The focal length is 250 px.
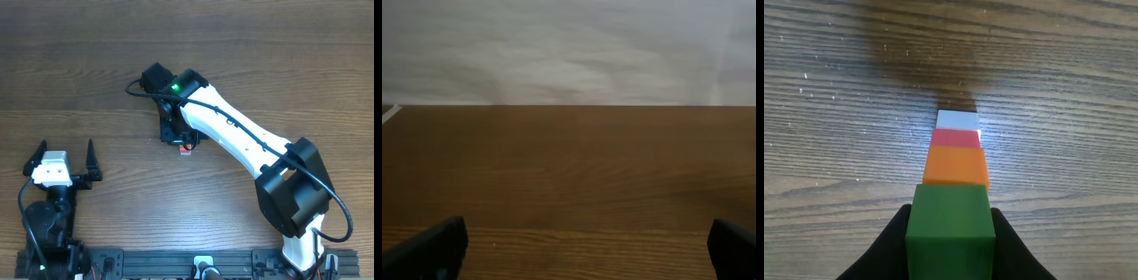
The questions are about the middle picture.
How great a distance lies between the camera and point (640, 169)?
1.322 feet

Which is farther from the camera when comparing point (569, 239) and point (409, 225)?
point (409, 225)

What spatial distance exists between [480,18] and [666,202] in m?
0.520

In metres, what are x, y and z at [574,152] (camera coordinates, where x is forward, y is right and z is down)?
(0.455, 0.010, 0.023)

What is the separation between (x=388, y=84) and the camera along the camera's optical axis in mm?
655

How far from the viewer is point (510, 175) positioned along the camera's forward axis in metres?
0.411

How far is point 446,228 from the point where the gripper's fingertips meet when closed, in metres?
0.050

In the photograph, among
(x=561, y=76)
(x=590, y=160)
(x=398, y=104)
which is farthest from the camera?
(x=398, y=104)

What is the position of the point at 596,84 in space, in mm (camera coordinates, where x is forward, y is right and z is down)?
(606, 68, -134)

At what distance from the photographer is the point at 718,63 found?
0.550 metres

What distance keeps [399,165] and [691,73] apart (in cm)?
62.0

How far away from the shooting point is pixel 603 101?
2.061 ft

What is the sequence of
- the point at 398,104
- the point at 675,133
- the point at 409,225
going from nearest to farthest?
the point at 409,225 < the point at 675,133 < the point at 398,104

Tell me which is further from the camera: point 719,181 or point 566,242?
point 719,181

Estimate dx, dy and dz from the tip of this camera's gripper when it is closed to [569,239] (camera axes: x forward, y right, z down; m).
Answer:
(0.201, -0.005, 0.082)

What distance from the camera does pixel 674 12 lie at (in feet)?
1.668

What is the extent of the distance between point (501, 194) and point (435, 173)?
135 mm

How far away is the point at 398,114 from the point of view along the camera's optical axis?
644 mm

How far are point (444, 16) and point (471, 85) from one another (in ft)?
0.519

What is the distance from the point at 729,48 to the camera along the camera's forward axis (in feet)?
1.741

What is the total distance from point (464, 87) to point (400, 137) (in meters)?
0.182

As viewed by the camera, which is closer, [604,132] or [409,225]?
[409,225]

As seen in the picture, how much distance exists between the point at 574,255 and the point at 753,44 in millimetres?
572

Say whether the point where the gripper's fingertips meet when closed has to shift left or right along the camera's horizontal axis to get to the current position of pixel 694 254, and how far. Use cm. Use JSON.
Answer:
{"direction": "right", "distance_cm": 13.2}

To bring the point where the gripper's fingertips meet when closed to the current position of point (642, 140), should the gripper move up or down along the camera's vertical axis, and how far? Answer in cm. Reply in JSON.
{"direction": "up", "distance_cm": 3.5}

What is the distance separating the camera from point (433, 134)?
0.543 m

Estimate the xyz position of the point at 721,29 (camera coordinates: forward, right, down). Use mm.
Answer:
(513, 325, -236)
